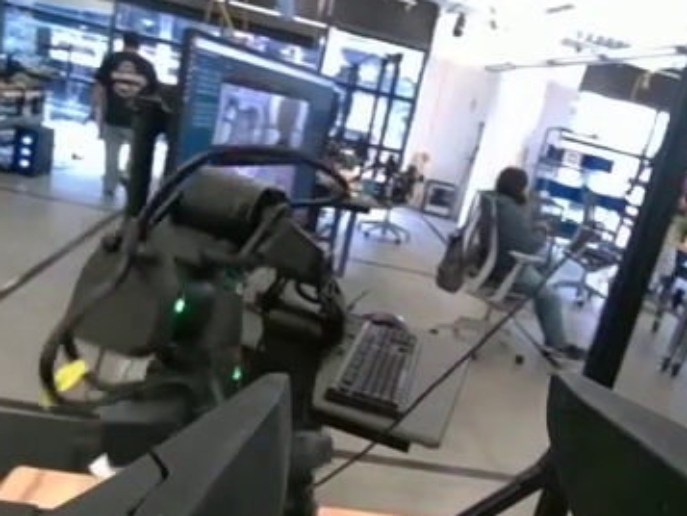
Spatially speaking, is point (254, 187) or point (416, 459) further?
point (416, 459)

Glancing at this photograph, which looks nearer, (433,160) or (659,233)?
(659,233)

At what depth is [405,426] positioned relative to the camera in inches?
46.54

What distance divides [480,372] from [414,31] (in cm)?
362.9

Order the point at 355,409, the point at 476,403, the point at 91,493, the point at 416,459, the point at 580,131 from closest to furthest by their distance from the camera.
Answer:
the point at 91,493 → the point at 355,409 → the point at 416,459 → the point at 476,403 → the point at 580,131

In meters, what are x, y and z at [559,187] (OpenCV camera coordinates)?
(1.944, -0.627, 5.580)

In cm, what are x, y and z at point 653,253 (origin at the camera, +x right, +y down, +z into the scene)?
(37.0, -0.5, 72.9)

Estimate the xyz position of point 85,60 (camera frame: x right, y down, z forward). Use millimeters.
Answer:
(-2418, -1844, 6041)

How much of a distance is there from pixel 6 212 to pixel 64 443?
3.580 meters

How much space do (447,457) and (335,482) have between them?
2.184 feet

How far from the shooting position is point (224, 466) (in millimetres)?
70

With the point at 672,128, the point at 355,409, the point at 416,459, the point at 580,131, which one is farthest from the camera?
the point at 580,131

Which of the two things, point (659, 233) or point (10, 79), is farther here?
point (10, 79)

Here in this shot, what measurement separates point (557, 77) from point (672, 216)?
5796 mm

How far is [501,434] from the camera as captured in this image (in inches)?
131.07

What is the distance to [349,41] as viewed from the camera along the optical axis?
616.9cm

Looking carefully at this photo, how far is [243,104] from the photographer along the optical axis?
4.532 ft

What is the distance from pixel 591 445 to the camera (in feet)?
0.286

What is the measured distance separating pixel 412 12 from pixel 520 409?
4152 mm

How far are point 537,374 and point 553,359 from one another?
1.217 ft

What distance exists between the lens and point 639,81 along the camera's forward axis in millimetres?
5819

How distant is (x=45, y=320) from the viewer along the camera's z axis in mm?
3499

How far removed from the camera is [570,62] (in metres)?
5.895
